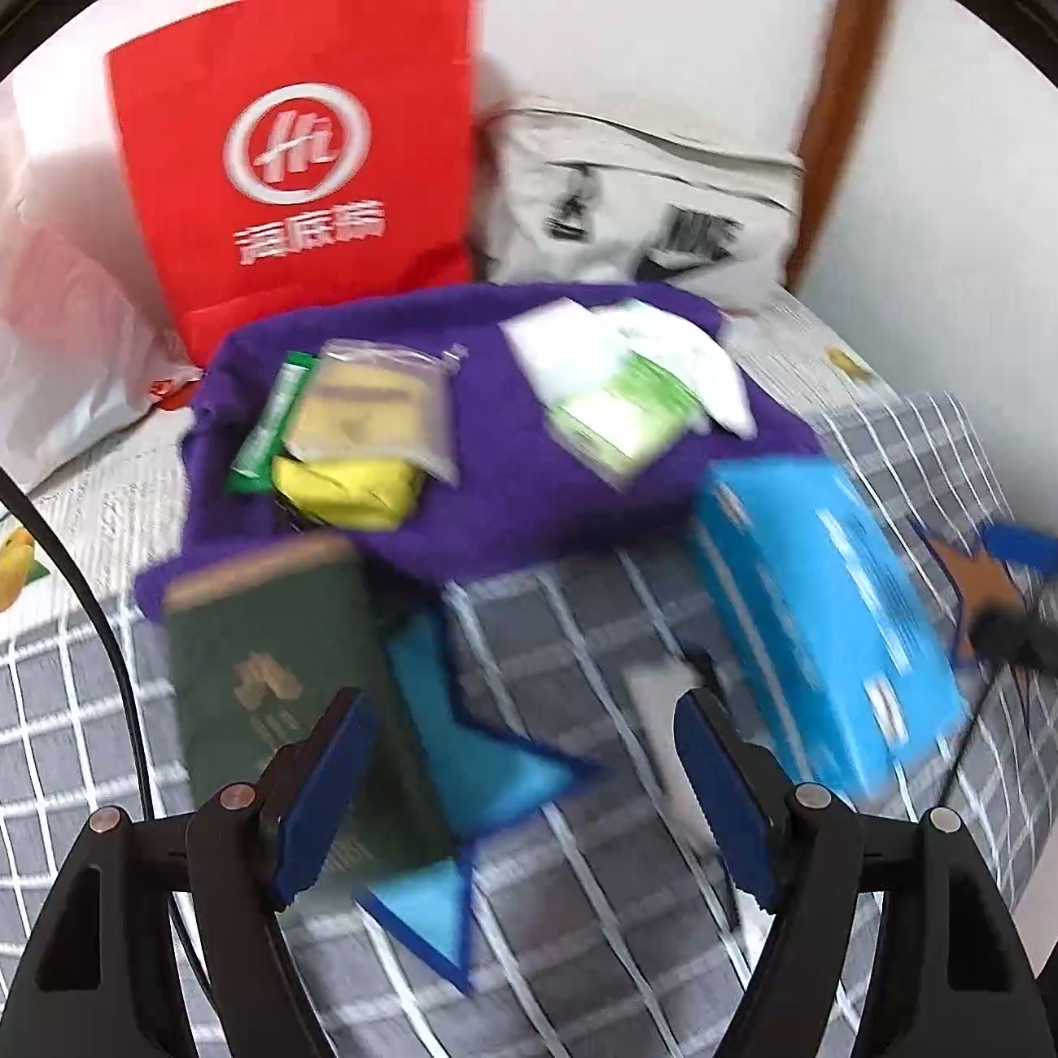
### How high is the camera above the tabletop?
~20.5cm

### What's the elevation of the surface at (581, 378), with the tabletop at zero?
~4.1cm

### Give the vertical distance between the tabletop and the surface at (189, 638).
~6.1cm

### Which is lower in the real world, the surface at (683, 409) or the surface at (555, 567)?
the surface at (555, 567)

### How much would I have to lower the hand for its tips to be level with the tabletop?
~7.6cm

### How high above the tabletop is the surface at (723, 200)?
~11.2cm

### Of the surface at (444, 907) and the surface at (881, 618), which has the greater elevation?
the surface at (881, 618)

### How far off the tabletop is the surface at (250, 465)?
~1.6cm

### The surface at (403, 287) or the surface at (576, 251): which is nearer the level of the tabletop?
the surface at (403, 287)

